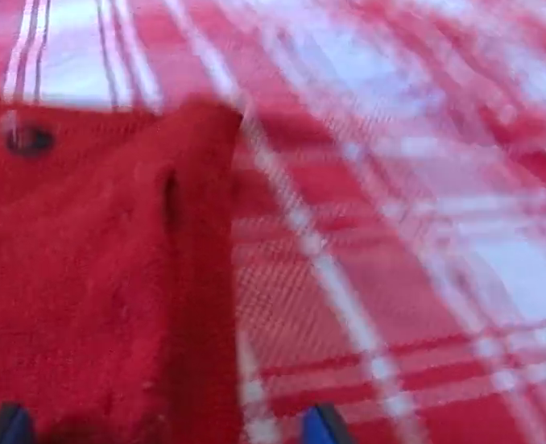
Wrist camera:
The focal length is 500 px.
What margin of depth does the spot at pixel (389, 60) have over the spot at pixel (280, 437) (cm)? Use a full sentence.
Seen from the camera, the spot at pixel (389, 60) lies further off than the spot at pixel (280, 437) by about 16.1 centimeters.
From this vantage point, how far off is the spot at pixel (462, 390) (cm)? Use a full sentence.
Looking through the camera, the spot at pixel (462, 390) is about 14.0 centimeters away.
Does the spot at pixel (182, 91) or the spot at pixel (1, 334) sit farther from the camera? Use a full sentence.
Between the spot at pixel (1, 334) and the spot at pixel (182, 91), the one that lies farther from the camera is the spot at pixel (182, 91).
is the spot at pixel (1, 220) further away than 10 centimeters from cam
Yes.
Report the depth value at the spot at pixel (168, 304). Measure in cm. Use a full sentence.
The spot at pixel (168, 304) appears at a camera distance of 12.6 centimeters.
Find the distance between the spot at pixel (182, 91) and the spot at pixel (1, 220). Measure in cm. Use a full sentence.
The real-world distance between the spot at pixel (182, 91) and the spot at pixel (1, 220) is approximately 11.7 centimeters.
